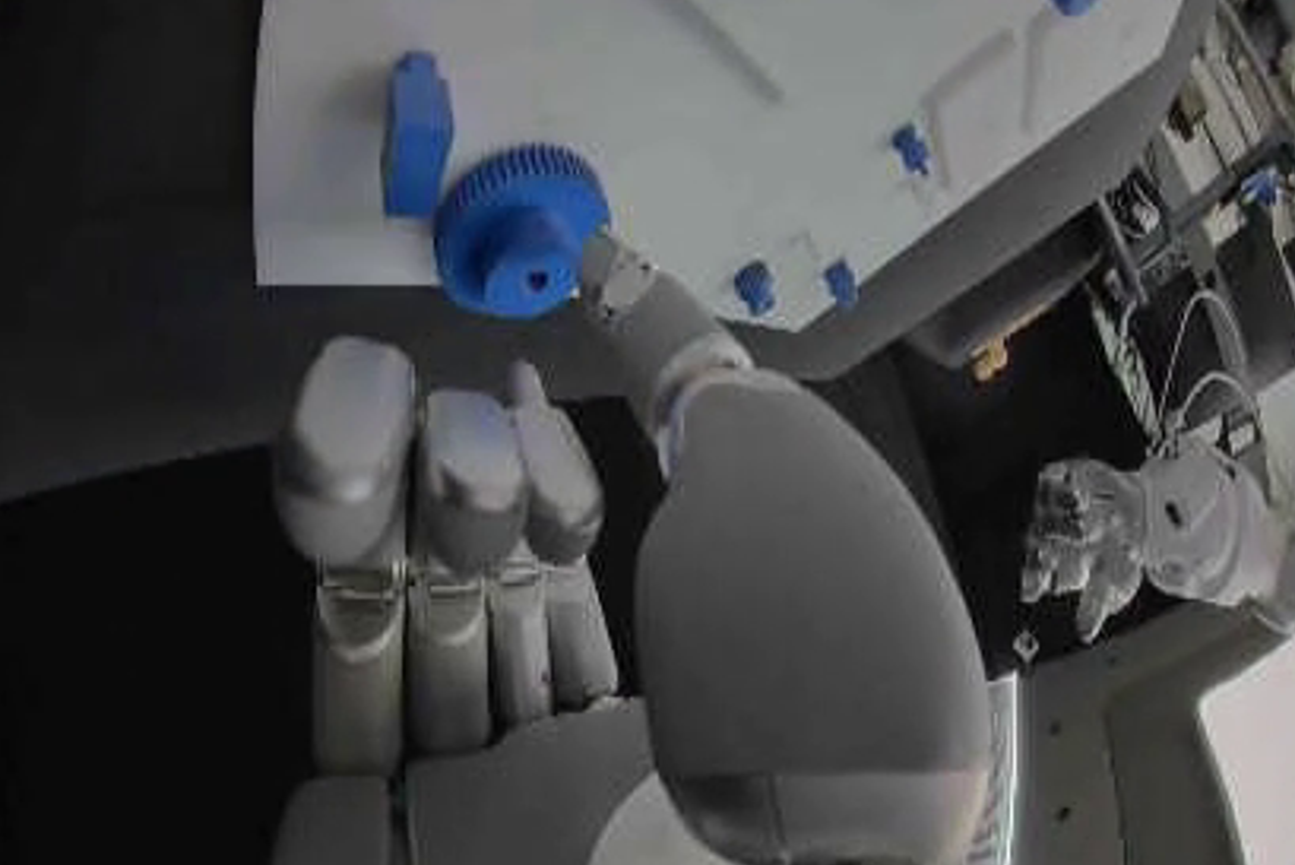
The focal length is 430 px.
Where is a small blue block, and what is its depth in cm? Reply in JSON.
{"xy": [416, 131], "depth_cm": 6.7}
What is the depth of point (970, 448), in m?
2.334
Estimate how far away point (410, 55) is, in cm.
7.3
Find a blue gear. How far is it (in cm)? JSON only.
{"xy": [520, 229], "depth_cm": 11.6}
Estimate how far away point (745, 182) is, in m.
0.159
